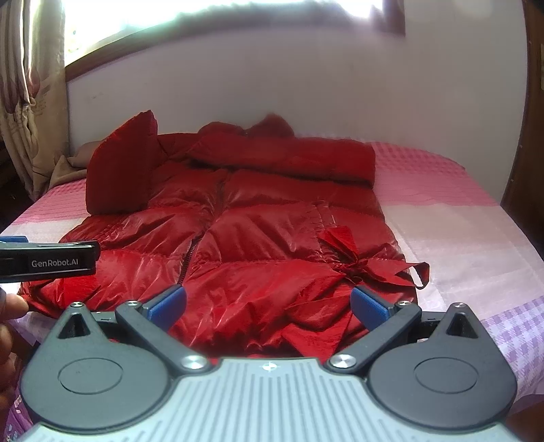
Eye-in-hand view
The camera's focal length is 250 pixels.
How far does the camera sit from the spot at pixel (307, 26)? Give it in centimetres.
49.3
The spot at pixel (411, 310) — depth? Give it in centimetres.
7.9
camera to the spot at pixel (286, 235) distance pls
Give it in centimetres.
29.0
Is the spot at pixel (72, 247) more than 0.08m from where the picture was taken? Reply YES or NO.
YES
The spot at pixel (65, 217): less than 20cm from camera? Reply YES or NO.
NO
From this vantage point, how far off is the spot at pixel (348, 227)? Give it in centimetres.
30.3
